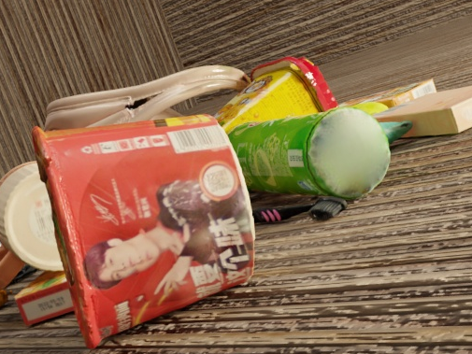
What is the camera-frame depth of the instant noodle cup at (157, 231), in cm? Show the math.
Edge pixels: (38, 128), (92, 348)
True size across the line of sight ≈ 13.8 cm
Size in pixels = √((92 - 38)² + (348 - 128)²) = 227 px
Focal length ≈ 860 px
Depth = focal length · true size / size in pixels = 860 · 13.8 / 227 = 52.3 cm
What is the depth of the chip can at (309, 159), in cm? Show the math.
Edge pixels: (241, 169), (389, 144)
True size across the line of sight ≈ 13.0 cm
Size in pixels = √((389 - 241)² + (169 - 144)²) = 150 px
Depth = focal length · true size / size in pixels = 860 · 13.0 / 150 = 74.5 cm
